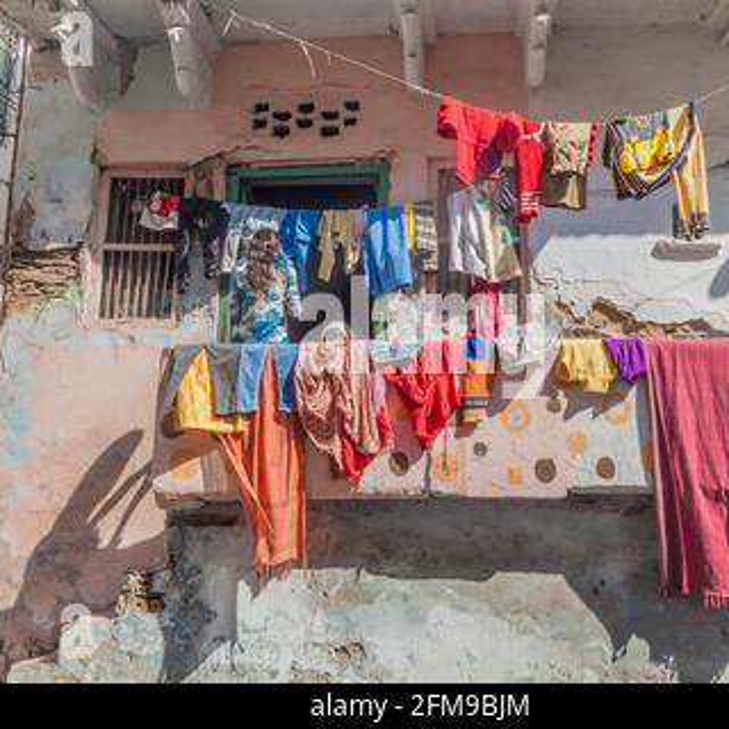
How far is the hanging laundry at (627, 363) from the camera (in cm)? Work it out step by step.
Edge pixels: (626, 336), (626, 383)
True size ~ 29.7 cm
Apparent size = 383 - 336 = 47 px
Focal length ~ 810 px
Depth = focal length * true size / apparent size = 810 * 29.7 / 47 = 511.9 cm
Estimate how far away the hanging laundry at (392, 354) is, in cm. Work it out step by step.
Edge pixels: (370, 352), (417, 355)
True size ~ 30.0 cm
Apparent size = sqrt((417 - 370)**2 + (355 - 352)**2) = 47 px
Depth = focal length * true size / apparent size = 810 * 30.0 / 47 = 517.0 cm
